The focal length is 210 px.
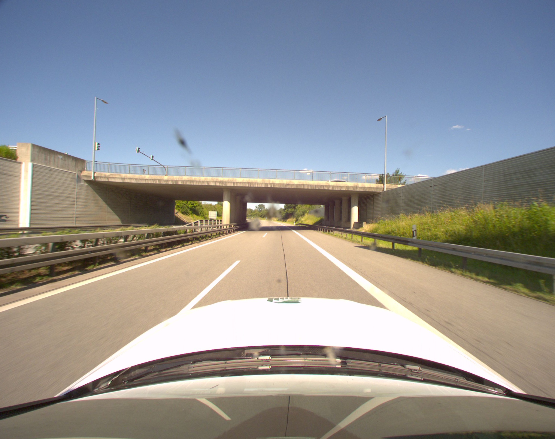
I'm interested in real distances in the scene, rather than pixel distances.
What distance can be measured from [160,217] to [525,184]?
44292 mm

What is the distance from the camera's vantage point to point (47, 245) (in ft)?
19.8

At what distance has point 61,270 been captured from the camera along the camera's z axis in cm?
619

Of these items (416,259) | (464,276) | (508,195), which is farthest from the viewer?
(508,195)

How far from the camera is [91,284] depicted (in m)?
5.22

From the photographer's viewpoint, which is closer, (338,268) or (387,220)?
(338,268)

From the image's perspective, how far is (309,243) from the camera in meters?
13.2

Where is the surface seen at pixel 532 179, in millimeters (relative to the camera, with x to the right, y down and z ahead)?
(12202, -1854, 10096)

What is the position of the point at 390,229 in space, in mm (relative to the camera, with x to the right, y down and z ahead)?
(9005, 898, 17144)

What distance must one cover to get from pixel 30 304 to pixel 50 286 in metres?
1.59

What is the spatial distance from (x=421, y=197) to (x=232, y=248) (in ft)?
53.5

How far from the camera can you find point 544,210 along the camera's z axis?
8.27m

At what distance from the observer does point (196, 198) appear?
3761cm

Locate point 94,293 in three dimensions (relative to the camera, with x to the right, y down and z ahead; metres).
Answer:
(-4.16, 1.65, 4.63)

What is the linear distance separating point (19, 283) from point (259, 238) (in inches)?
533

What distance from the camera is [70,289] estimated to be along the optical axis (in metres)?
4.96

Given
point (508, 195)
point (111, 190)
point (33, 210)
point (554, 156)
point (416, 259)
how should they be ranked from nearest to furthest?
point (416, 259) < point (554, 156) < point (508, 195) < point (33, 210) < point (111, 190)

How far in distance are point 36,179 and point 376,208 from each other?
3445 cm

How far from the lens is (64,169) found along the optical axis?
20.8m

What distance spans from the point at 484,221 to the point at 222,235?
20310 mm

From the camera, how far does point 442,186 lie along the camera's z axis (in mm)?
15572

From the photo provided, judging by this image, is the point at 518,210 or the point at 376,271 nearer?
the point at 376,271

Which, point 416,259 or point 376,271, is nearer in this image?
point 376,271
